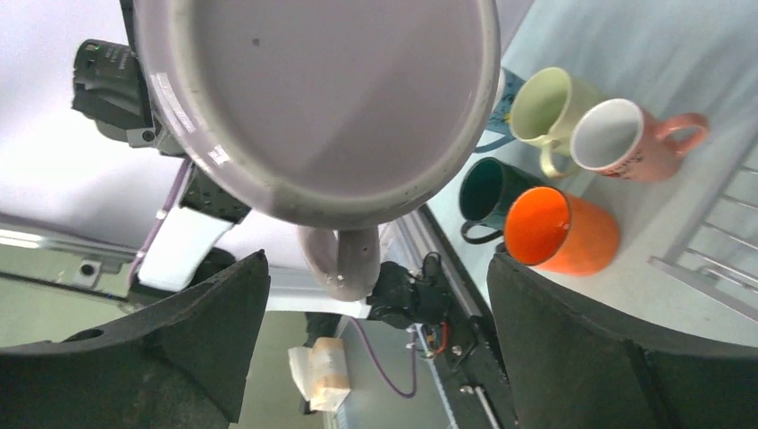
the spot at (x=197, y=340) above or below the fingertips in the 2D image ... Below.
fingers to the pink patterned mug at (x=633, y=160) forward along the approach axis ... 16.5 cm.
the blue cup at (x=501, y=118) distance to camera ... 49.3 cm.
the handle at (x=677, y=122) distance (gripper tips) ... 30.8 cm.
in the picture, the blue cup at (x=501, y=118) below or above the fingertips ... Above.
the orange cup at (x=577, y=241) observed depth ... 37.4 cm.
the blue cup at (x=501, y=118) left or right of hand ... Right.
